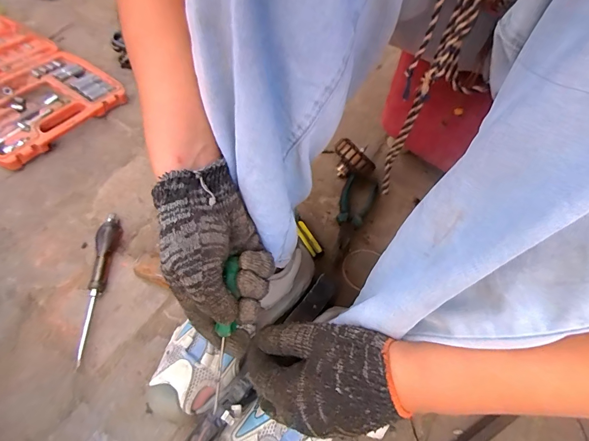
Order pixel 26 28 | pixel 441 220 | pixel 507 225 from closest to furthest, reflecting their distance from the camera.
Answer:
pixel 507 225 → pixel 441 220 → pixel 26 28

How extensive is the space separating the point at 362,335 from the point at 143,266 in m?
0.326

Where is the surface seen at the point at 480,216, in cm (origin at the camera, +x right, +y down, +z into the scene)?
(9.9, -0.2, 18.9)

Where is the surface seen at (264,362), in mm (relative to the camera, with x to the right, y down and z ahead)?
(-24, 113, 284)

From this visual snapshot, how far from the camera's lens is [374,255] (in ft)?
1.795

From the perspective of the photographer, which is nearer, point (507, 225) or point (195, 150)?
point (507, 225)

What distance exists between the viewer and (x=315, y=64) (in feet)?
0.763

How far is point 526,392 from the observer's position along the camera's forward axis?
21.0 centimetres

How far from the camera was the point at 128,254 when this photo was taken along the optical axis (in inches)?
20.27

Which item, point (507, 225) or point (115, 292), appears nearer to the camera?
point (507, 225)

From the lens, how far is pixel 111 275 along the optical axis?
489 mm

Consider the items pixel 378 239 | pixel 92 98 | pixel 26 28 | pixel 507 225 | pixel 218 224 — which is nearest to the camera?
pixel 507 225

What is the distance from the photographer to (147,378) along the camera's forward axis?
42.7 cm

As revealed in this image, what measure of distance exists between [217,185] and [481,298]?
19.5 centimetres

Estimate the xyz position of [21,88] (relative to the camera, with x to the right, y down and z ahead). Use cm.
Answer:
(-50.1, -24.2, 65.2)

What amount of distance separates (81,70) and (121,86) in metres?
0.096

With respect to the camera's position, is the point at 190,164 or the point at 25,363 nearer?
the point at 190,164

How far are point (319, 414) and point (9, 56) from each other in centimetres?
86.6

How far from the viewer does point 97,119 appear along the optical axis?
65.1 centimetres

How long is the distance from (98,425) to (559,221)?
1.543ft

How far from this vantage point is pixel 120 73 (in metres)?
0.753

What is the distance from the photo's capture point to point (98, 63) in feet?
2.415

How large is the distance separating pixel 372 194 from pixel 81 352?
1.554 ft
